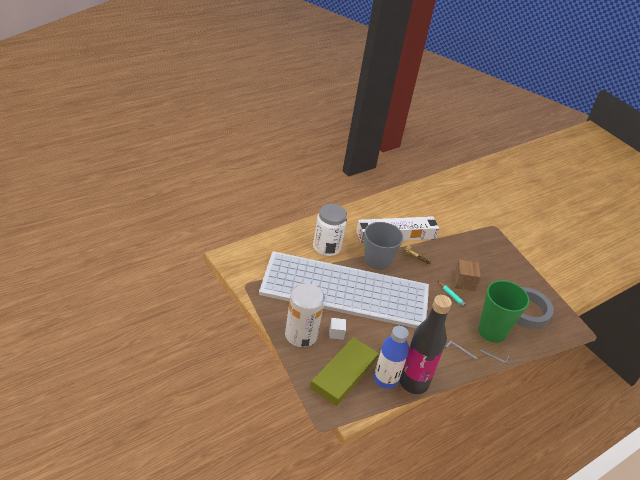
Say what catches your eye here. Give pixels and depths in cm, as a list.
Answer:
- block (467, 275): 154.1 cm
- box (344, 371): 133.0 cm

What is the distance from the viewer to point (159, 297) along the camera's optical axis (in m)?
2.44

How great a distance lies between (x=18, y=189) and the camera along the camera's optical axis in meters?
2.77

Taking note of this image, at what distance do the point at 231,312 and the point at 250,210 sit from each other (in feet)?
1.85

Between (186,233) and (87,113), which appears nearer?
(186,233)

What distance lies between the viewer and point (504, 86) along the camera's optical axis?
3935 millimetres

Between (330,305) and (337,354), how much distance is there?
0.451ft

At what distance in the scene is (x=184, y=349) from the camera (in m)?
2.29

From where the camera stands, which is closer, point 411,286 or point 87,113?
point 411,286

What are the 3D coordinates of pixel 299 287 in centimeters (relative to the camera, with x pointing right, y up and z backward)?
(-3.9, -9.1, -134.2)

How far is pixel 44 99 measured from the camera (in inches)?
128.37

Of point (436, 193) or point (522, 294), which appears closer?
point (522, 294)

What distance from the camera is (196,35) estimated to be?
392.3 centimetres

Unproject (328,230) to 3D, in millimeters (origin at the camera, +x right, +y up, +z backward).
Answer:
(19, 21, -1541)

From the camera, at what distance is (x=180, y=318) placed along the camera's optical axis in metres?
2.38

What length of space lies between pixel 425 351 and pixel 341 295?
11.17 inches

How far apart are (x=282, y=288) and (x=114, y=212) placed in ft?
4.81

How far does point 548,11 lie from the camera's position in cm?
364.9
